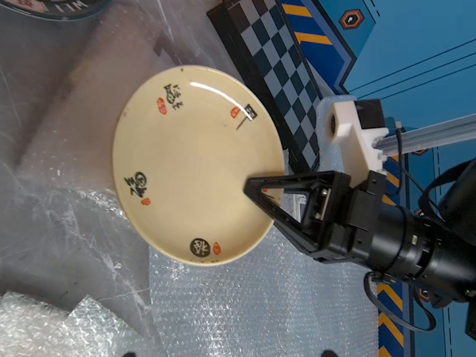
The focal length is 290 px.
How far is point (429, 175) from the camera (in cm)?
82.2
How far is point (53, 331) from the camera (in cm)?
24.1
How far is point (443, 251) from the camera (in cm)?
23.3
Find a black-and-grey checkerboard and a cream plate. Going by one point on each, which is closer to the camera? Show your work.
Black-and-grey checkerboard: at (250, 21), depth ≈ 46.5 cm
Cream plate: at (195, 138), depth ≈ 24.9 cm
Comparison: 24.9 < 46.5
Answer: cream plate
